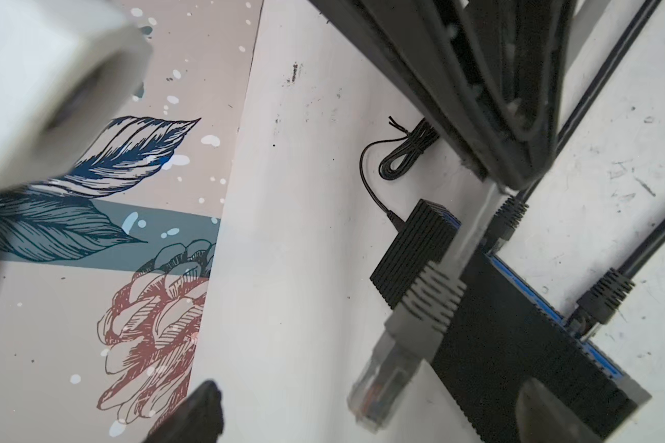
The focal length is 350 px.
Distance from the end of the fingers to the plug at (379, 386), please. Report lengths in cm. 0.8 cm.
